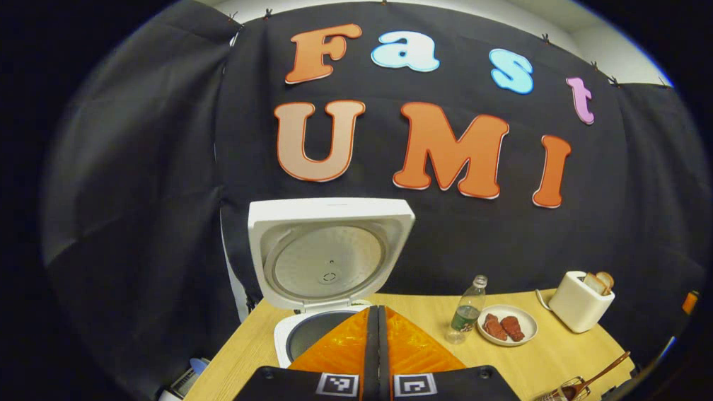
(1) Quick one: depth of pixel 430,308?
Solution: about 59.3 centimeters
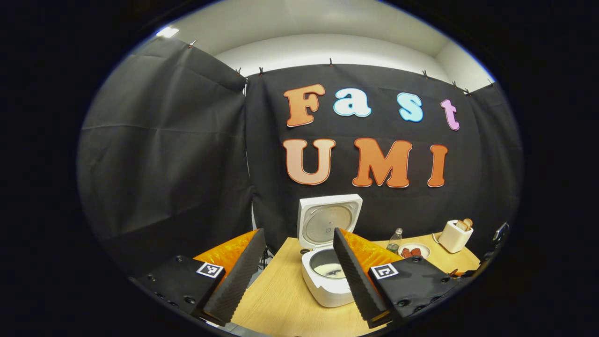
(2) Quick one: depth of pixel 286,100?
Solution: about 93.2 centimeters
